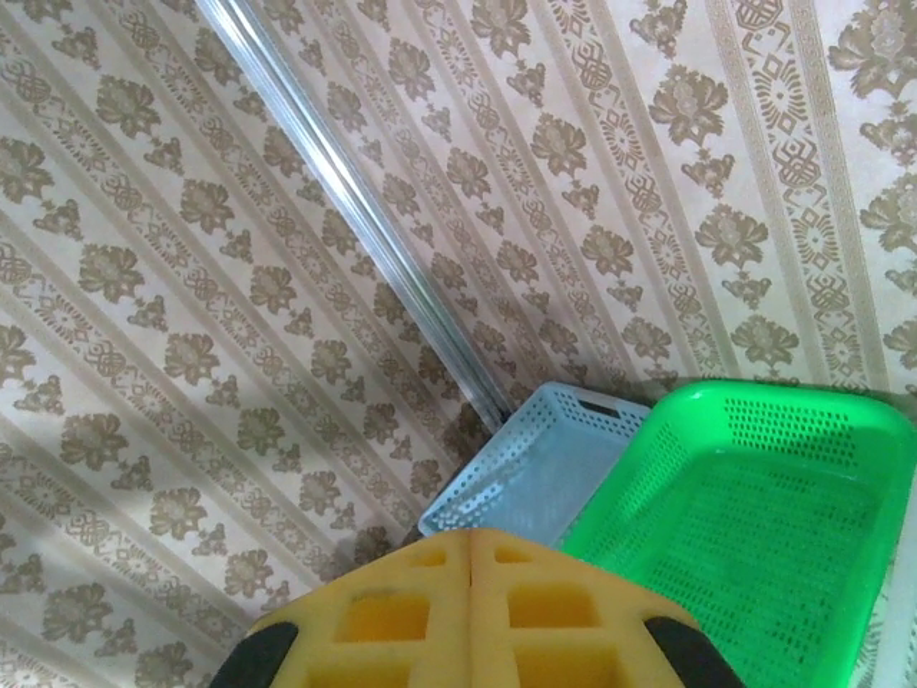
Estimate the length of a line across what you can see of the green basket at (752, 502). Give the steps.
True span ≈ 27.8 cm
Edge pixels: (644, 425), (879, 588)
Apparent span = √((879 - 644)² + (588 - 425)²) = 286 px
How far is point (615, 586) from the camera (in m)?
0.070
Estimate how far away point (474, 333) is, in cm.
93.4
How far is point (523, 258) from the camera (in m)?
0.739
